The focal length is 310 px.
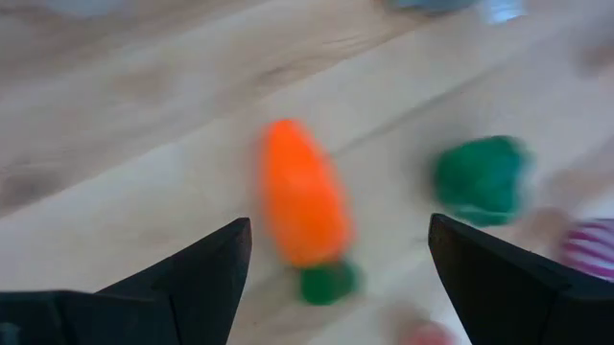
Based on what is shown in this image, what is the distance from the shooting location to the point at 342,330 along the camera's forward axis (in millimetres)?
185

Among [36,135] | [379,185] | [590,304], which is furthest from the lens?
[379,185]

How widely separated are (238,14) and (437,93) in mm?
125

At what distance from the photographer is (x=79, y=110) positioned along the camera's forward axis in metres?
0.138

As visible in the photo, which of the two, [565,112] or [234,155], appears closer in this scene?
[234,155]

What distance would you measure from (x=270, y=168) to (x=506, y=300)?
0.324 ft

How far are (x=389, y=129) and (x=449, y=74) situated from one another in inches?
2.18

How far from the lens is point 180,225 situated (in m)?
0.154

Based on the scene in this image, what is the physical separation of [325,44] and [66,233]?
0.157m

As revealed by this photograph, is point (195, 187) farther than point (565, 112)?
No

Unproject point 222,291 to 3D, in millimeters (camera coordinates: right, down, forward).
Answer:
(-23, 30, 80)

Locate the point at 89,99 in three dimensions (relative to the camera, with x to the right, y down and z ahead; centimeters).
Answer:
(-9.9, -3.5, 13.9)

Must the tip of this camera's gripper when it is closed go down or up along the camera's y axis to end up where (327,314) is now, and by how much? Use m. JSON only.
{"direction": "down", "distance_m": 0.062}

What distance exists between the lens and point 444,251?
3.75 inches

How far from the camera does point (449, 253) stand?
0.092 metres

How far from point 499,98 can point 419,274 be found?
0.129 meters

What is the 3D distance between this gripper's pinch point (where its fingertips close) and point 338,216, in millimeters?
34

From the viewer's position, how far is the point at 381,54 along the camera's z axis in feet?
0.588

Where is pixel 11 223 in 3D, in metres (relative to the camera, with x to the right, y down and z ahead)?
(-0.129, 0.021, 0.134)

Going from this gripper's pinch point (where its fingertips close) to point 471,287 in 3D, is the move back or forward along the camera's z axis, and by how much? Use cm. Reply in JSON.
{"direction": "back", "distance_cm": 2.8}

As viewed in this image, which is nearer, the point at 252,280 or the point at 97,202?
the point at 97,202

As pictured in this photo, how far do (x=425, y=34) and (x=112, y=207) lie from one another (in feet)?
0.640

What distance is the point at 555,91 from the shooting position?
221 mm

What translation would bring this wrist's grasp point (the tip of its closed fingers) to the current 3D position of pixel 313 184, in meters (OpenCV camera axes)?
(-0.009, -0.015, 0.030)

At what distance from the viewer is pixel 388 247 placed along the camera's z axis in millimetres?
190

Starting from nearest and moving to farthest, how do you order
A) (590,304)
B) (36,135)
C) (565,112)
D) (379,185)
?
(590,304) → (36,135) → (379,185) → (565,112)

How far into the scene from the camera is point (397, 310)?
0.640 feet
